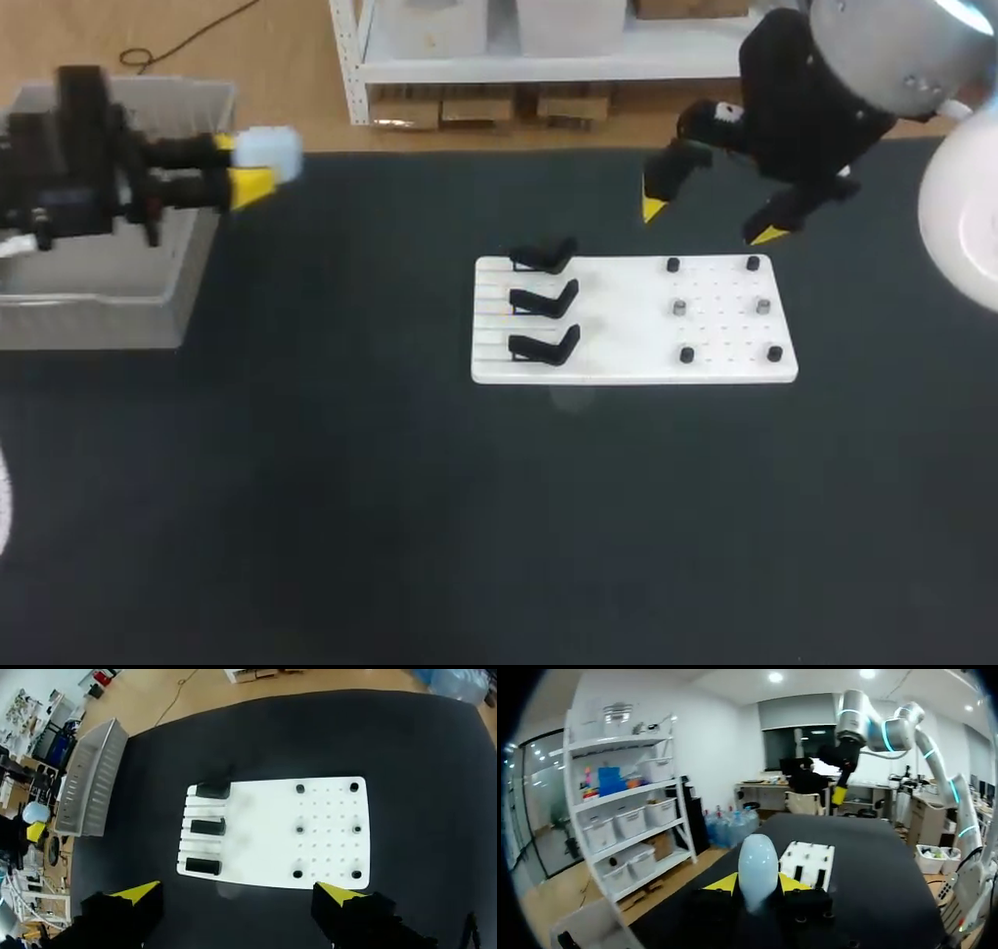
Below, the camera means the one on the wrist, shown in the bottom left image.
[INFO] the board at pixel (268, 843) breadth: 15.7cm.
